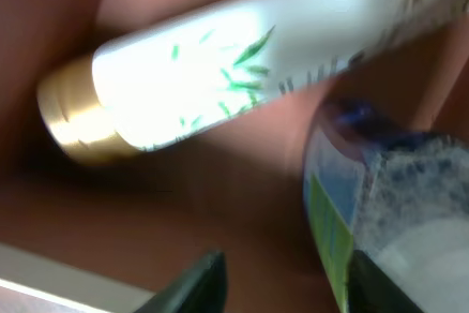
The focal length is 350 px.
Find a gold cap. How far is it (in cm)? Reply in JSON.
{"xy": [76, 119], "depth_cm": 13.7}
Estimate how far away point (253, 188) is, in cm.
20.0
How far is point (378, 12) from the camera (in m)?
0.125
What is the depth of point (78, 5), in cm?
15.0
